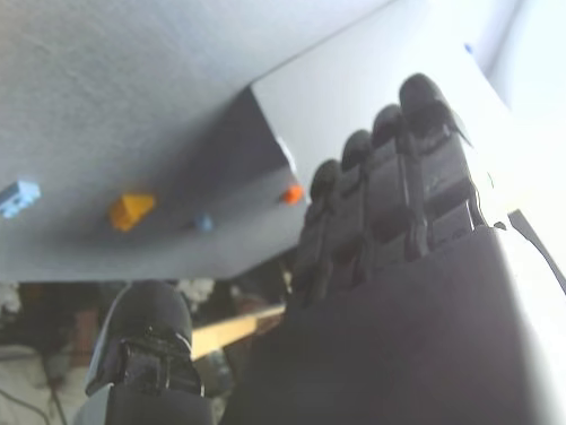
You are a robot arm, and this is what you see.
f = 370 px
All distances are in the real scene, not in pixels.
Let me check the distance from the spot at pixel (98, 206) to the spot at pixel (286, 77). 8.4 inches
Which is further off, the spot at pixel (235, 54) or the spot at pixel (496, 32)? the spot at pixel (496, 32)
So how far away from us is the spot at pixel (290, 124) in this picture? 10.5 inches
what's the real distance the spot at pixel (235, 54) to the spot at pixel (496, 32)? 11.3 inches
